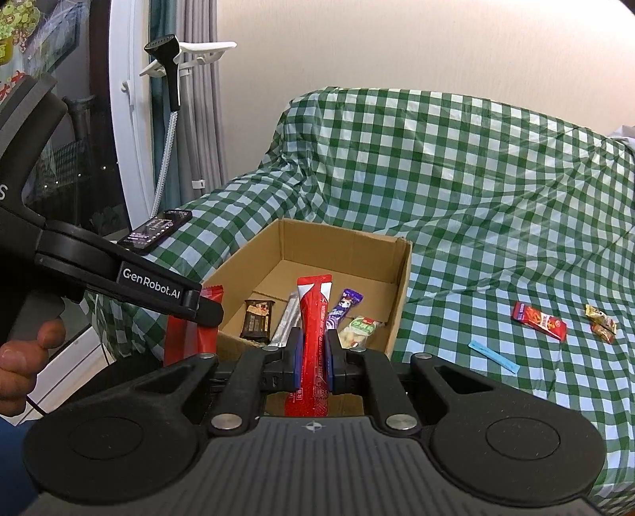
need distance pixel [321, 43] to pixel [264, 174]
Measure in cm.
53.2 cm

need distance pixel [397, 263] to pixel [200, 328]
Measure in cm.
45.1 cm

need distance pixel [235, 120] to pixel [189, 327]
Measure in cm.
112.0 cm

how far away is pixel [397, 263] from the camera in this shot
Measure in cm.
56.9 cm

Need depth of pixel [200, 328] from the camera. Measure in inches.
7.4 in

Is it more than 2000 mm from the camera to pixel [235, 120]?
no

